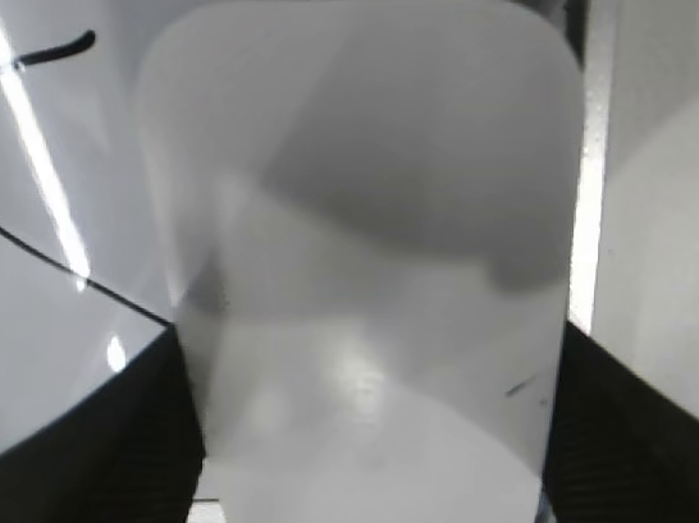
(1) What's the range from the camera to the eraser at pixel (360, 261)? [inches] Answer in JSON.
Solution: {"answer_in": 3.5}
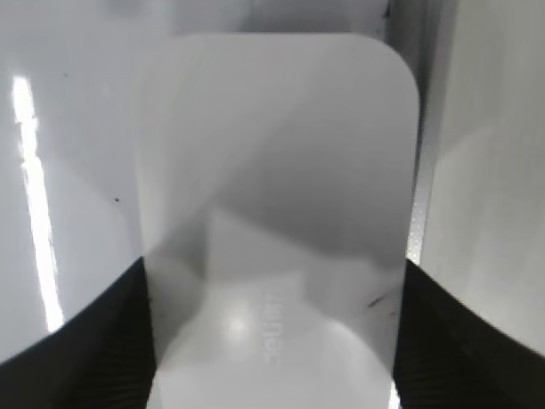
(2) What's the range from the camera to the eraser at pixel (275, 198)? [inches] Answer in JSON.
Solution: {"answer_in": 3.8}
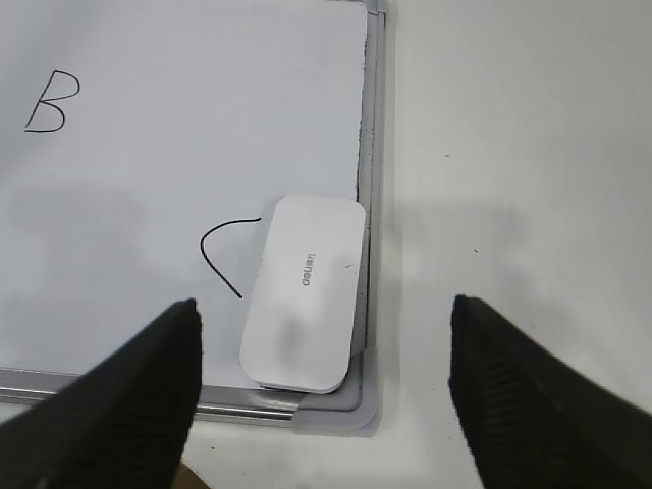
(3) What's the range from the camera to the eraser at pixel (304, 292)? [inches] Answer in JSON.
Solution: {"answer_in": 11.8}
